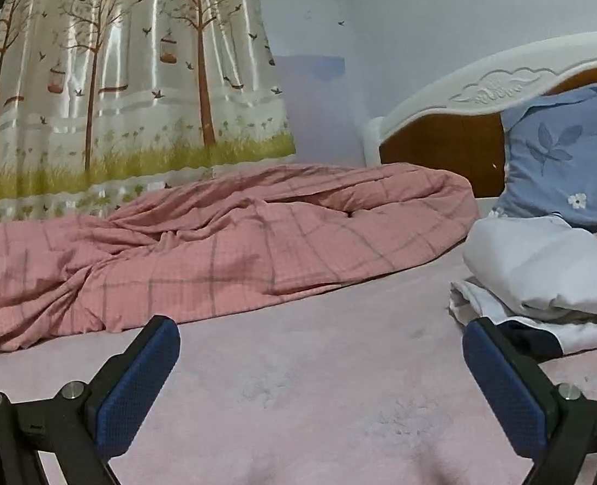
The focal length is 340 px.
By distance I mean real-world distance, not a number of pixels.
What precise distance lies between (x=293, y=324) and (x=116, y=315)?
320 millimetres

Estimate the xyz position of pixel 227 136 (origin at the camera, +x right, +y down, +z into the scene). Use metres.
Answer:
(-0.267, -0.386, 1.176)

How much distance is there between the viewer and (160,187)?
105.1 cm

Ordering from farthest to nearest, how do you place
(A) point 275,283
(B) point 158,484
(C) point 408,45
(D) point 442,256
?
(C) point 408,45
(D) point 442,256
(A) point 275,283
(B) point 158,484

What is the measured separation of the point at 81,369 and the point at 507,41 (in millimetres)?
1331

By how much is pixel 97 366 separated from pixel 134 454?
22.3cm

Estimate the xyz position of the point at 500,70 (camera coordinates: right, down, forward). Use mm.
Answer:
(637, -541, 821)

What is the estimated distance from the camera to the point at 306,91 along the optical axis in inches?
54.40

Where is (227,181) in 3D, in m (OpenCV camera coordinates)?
(-0.178, -0.150, 0.812)

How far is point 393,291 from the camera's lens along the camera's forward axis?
531mm

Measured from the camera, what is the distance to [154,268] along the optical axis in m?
0.56

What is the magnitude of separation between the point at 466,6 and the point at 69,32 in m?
1.56

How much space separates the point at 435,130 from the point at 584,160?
634 millimetres

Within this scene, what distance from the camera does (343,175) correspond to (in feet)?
2.84

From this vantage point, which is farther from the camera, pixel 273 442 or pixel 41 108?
pixel 41 108

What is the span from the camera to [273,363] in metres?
0.37

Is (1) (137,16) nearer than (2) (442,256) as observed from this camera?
No

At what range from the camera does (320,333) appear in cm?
43.1

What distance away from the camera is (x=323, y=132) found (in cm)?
142.1

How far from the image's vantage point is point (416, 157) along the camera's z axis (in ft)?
4.03

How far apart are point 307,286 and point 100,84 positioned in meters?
1.07

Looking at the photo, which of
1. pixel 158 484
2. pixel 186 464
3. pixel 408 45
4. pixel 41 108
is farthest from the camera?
pixel 408 45

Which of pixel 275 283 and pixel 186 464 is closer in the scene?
pixel 186 464
